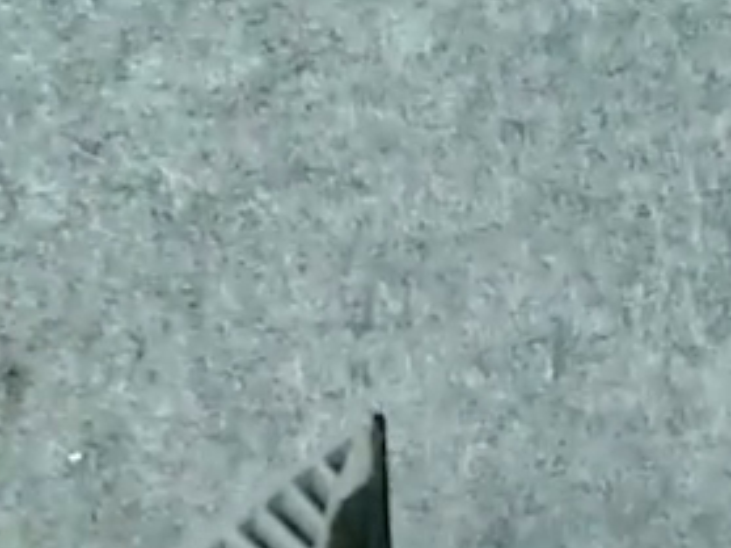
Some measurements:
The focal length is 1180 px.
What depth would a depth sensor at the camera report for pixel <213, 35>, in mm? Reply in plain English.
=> From the viewpoint of this photo, pixel <213, 35> is 189 mm away.
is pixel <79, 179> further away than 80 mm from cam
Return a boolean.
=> True
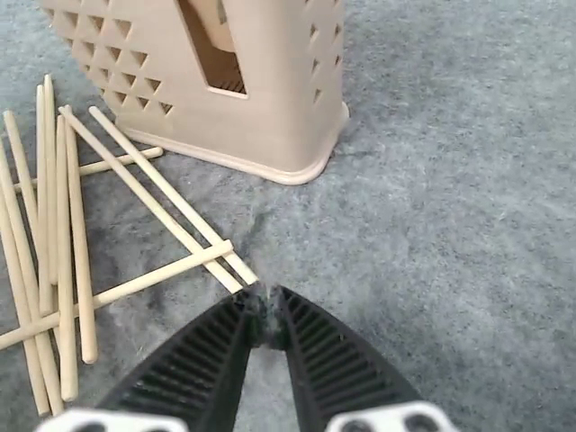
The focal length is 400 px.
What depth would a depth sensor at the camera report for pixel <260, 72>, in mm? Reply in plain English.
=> From the viewpoint of this photo, pixel <260, 72> is 175 mm away.
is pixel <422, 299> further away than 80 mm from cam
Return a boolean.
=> True
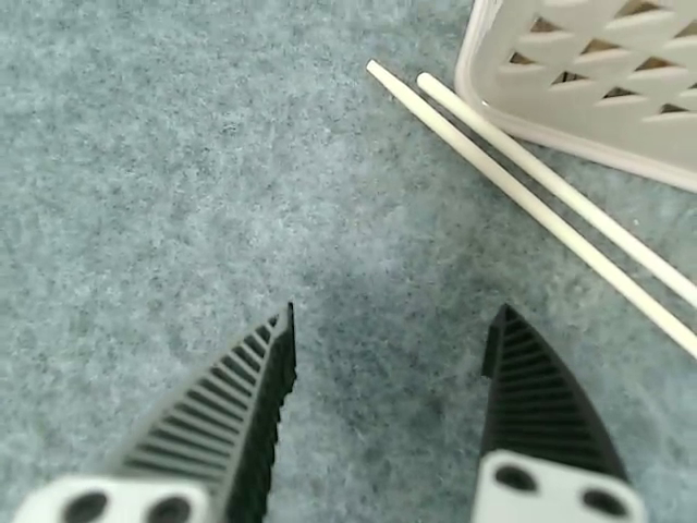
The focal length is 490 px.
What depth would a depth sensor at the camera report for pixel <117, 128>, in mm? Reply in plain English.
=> From the viewpoint of this photo, pixel <117, 128> is 169 mm away.
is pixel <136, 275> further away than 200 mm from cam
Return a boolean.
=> False
